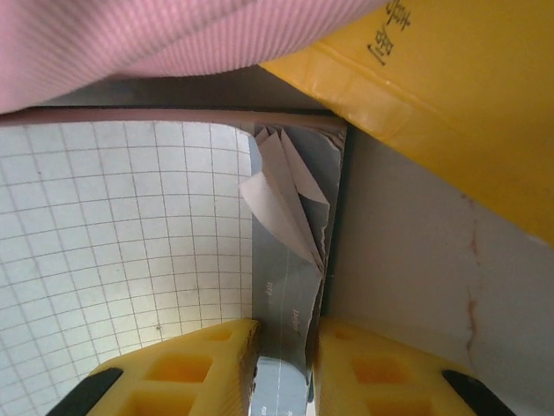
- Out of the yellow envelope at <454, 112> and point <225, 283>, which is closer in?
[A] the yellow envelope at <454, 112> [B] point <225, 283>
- A
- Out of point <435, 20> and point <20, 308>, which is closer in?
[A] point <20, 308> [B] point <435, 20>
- B
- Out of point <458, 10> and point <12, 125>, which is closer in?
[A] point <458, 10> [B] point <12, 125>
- A
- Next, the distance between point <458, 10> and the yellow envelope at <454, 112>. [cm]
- 1.4 centimeters
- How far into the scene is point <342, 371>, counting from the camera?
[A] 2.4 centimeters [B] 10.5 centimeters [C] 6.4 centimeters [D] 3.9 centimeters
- C
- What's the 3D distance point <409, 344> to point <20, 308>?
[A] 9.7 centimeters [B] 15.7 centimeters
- A
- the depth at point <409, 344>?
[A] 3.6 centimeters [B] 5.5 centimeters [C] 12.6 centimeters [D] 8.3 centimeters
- D
